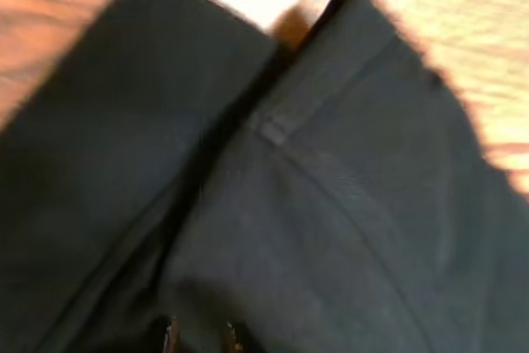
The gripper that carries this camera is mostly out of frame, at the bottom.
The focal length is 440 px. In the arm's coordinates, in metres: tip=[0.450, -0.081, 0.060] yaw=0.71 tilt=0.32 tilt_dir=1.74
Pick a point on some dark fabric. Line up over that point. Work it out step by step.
Dark fabric: pixel (212, 186)
Going straight down, the gripper lands at: (171, 243)
Gap right in the picture ≈ 0.015 m
Gap up in the picture ≈ 0.020 m
Picture right, in the arm's axes = (cos(yaw), sin(yaw)) = (cos(0.71), sin(0.71)) = (0.758, 0.652)
Picture up, in the arm's axes = (-sin(yaw), cos(yaw)) = (-0.652, 0.758)
Move = gap right × picture right + gap up × picture up = 0.015 × (0.758, 0.652) + 0.020 × (-0.652, 0.758) = (-0.002, 0.025) m
New position = tip + move = (0.450, -0.081) + (-0.002, 0.025) = (0.448, -0.056) m
Distance to move = √((-0.002)² + 0.025²) = 0.025 m
Lined up to begin with (within 0.02 m)? 0.025 ≥ 0.02, so no
